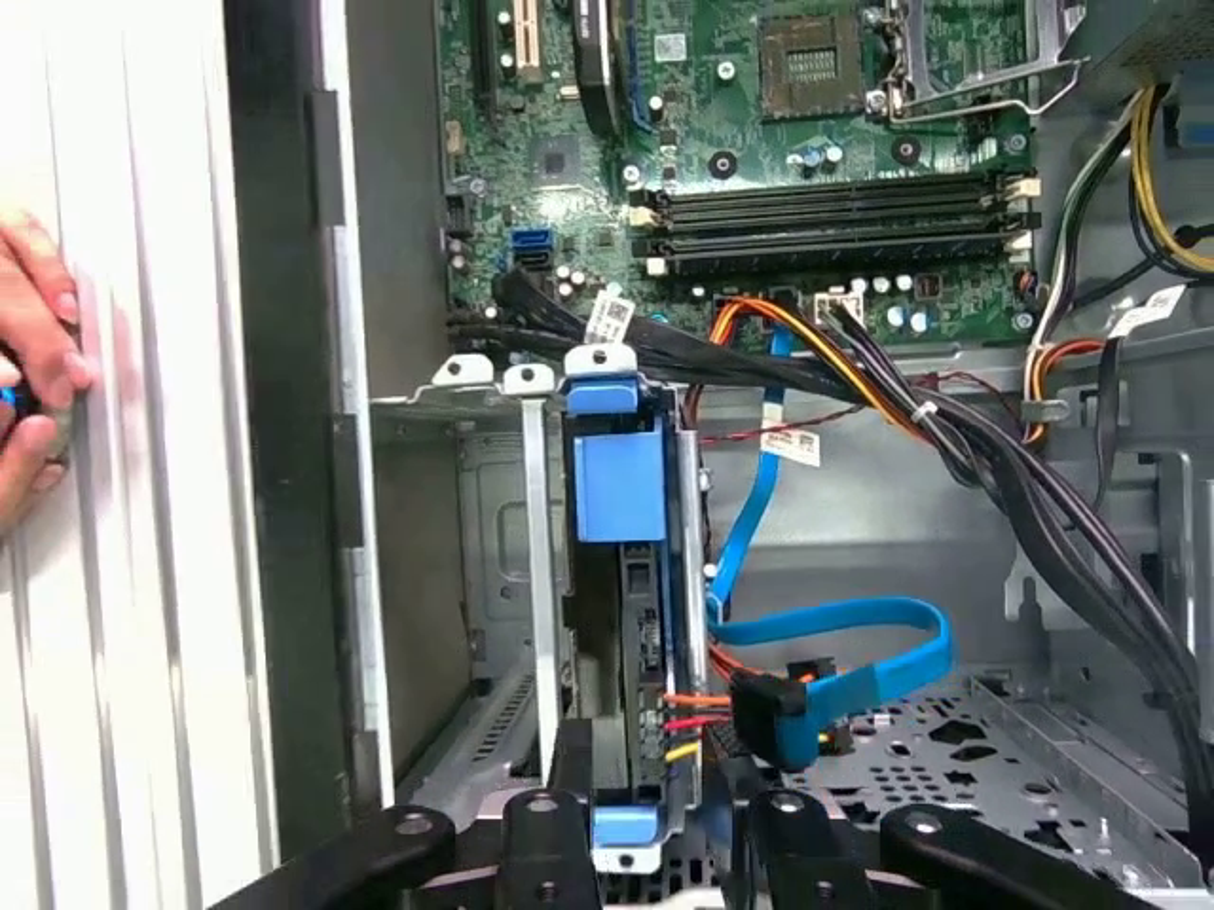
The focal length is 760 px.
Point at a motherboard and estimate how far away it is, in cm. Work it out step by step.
Position in the image: (680, 156)
Edges: (446, 172), (1032, 172)
Size in pixels = 1032 − 446 = 586 px
Physical size ≈ 24.1 cm
Depth = focal length × physical size ÷ size in pixels = 760 × 24.1 ÷ 586 = 31.3 cm
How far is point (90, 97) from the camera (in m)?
0.363
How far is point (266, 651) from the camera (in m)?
0.177
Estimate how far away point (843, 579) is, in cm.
33.6
